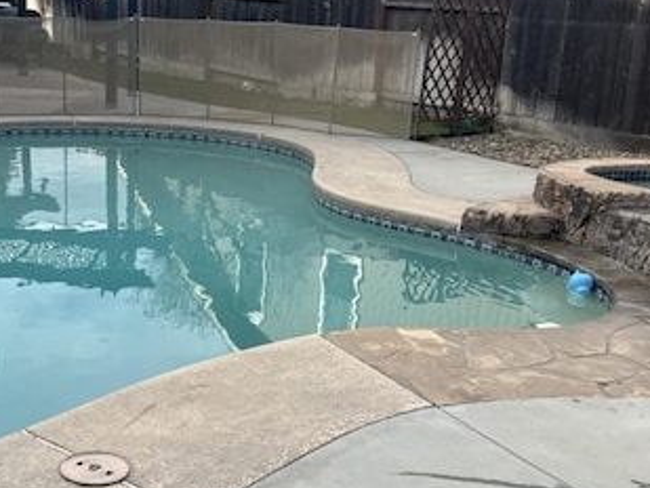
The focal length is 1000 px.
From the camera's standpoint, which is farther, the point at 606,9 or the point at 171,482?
the point at 606,9

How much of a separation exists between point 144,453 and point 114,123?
10.6m

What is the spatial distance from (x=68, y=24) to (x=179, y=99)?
6.40ft

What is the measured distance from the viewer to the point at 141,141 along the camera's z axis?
14.0 meters

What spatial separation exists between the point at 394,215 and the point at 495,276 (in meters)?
1.41

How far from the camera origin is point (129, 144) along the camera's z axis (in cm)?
1388

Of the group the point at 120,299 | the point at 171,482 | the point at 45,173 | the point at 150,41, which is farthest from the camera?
the point at 150,41

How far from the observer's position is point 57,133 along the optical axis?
46.0ft

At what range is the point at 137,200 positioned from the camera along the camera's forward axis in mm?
11064

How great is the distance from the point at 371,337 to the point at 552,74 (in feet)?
29.6

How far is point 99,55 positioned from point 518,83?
591 centimetres

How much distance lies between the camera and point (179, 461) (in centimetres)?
401

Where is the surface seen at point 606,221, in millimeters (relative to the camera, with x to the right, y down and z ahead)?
(2242, -165, 8473)

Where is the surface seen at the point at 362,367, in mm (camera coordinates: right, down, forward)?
(191, 641, 5247)

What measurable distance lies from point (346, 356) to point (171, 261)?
13.1 feet

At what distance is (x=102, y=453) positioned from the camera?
13.2 feet

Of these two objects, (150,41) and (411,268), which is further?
(150,41)

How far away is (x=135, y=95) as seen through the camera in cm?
1484

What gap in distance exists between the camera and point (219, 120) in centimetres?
1466

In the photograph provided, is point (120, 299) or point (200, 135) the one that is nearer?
point (120, 299)

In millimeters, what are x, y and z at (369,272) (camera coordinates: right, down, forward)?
(370, 251, 8806)

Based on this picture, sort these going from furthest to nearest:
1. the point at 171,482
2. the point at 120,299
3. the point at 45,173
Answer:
the point at 45,173 > the point at 120,299 > the point at 171,482

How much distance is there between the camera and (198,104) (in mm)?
14899
